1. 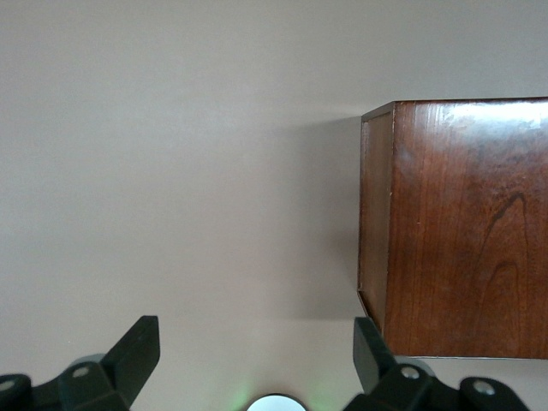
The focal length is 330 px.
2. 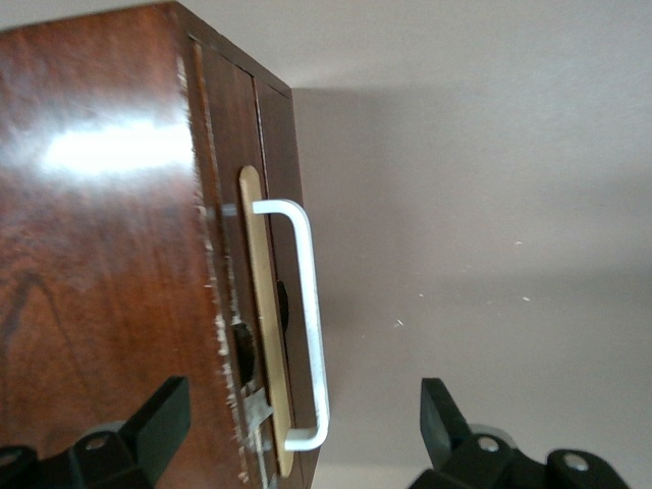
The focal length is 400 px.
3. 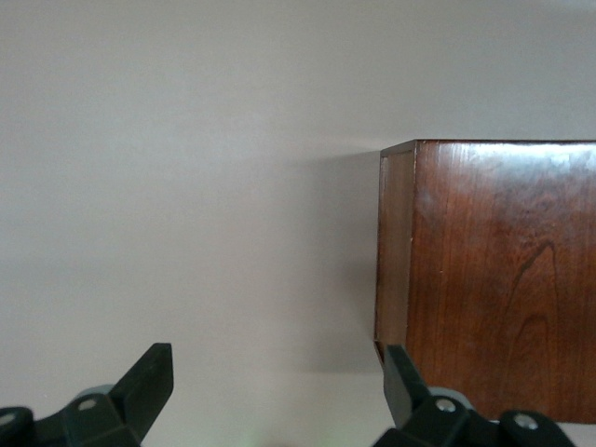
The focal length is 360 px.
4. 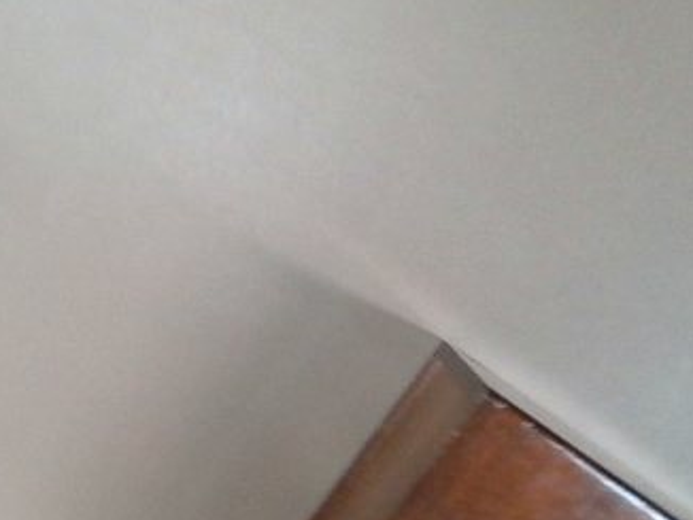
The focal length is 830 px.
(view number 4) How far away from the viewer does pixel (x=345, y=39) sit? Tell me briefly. From the lens, pixel (x=345, y=39) is about 60.0 cm away.
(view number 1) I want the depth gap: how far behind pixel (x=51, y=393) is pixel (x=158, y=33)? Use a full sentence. With pixel (x=51, y=393) set to zero depth, pixel (x=158, y=33) sits at 50.1 cm.
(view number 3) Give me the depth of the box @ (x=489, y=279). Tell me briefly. From the lens, the box @ (x=489, y=279) is about 42.0 cm away.
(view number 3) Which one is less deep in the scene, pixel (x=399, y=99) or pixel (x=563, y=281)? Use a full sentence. Of pixel (x=399, y=99) and pixel (x=563, y=281), nearest the camera position is pixel (x=563, y=281).
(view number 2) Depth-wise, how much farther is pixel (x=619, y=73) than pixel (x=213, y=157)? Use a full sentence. The camera's distance to pixel (x=619, y=73) is greater than its distance to pixel (x=213, y=157) by 13.5 cm.
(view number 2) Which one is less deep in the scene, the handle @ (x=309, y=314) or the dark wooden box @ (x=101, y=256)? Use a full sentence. Of the two, the handle @ (x=309, y=314) and the dark wooden box @ (x=101, y=256), the one nearest the camera is the dark wooden box.
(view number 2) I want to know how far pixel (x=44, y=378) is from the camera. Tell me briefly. Measured from the camera, pixel (x=44, y=378) is 21.3 cm away.
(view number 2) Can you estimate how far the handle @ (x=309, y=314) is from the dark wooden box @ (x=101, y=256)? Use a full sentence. The segment joining the dark wooden box @ (x=101, y=256) and the handle @ (x=309, y=314) has a length of 11.5 cm.
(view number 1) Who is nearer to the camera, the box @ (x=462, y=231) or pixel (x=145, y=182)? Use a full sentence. Between the box @ (x=462, y=231) and pixel (x=145, y=182), the one closer to the camera is the box @ (x=462, y=231).
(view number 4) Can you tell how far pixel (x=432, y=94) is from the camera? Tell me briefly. Pixel (x=432, y=94) lies at roughly 59.9 cm from the camera.
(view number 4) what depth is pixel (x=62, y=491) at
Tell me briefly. Pixel (x=62, y=491) sits 60.3 cm from the camera.
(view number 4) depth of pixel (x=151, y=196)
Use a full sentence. The estimated depth of pixel (x=151, y=196) from the camera is 60.2 cm.
